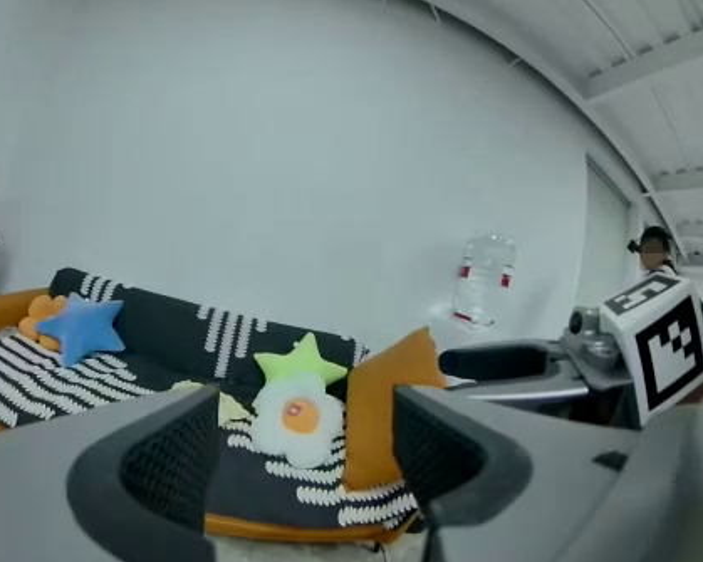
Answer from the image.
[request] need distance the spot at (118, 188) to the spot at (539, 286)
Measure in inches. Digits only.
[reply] 98.0
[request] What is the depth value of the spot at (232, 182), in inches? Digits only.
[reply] 38.4
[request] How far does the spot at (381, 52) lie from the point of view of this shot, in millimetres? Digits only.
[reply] 1104
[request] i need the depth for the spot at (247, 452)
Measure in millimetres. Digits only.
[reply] 597
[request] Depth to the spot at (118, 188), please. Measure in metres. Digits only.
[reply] 0.809
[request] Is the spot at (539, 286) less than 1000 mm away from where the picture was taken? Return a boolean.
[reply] False
